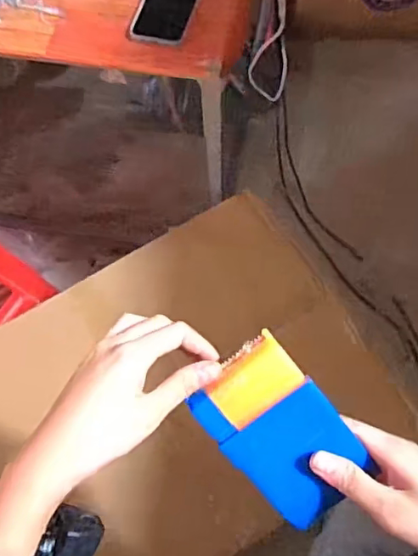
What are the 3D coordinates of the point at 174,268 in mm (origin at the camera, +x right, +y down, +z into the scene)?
(-64, -16, 1009)

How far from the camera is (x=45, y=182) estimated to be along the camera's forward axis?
1.517 metres

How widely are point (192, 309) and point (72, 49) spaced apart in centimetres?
47.4

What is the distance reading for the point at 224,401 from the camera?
35.1cm

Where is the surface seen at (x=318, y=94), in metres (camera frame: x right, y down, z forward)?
(0.387, -0.651, 1.996)

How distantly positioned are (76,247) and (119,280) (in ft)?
1.680

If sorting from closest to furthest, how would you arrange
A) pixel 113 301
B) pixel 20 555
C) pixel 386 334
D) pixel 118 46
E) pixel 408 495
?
pixel 20 555, pixel 408 495, pixel 118 46, pixel 113 301, pixel 386 334

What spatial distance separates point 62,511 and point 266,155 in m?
1.375

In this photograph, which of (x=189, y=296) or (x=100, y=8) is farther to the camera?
(x=189, y=296)

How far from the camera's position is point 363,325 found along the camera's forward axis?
1.578m

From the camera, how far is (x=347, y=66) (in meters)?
1.918

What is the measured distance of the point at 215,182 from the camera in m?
1.079

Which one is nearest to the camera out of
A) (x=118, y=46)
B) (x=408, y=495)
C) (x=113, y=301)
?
(x=408, y=495)

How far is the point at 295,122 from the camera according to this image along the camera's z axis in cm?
207.2

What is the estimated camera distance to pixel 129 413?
327 millimetres

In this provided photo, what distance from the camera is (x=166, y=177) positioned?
4.853 ft

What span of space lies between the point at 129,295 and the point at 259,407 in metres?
0.678

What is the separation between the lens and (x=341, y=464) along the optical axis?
0.347 metres

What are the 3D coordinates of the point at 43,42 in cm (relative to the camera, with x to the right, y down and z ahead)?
(-23.7, -33.5, 79.3)

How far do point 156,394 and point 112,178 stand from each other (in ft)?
3.964

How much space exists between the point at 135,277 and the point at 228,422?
0.677 meters

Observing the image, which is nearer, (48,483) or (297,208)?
(48,483)

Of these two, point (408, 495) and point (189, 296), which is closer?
point (408, 495)
